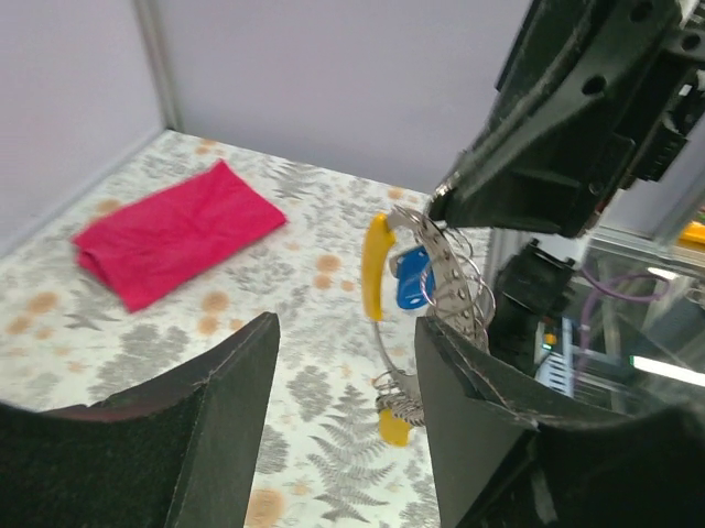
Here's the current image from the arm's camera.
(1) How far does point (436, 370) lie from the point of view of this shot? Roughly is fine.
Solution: Around 0.12 m.
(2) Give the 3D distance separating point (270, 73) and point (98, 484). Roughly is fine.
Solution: Around 0.87 m.
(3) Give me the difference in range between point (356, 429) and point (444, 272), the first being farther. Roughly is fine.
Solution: Around 0.34 m.
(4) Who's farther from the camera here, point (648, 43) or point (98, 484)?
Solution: Point (648, 43).
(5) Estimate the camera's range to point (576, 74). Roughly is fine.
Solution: Around 0.17 m.
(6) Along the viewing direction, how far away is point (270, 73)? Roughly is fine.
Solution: Around 0.82 m.
